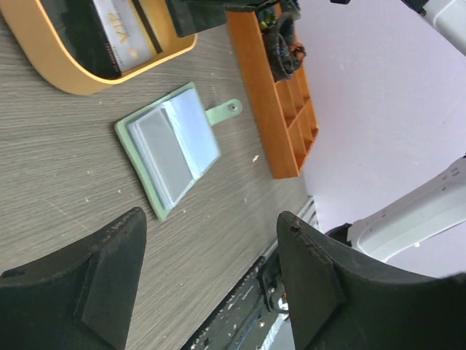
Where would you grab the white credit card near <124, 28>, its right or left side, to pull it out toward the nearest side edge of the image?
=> Left
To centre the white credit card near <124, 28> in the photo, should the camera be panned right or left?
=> Left
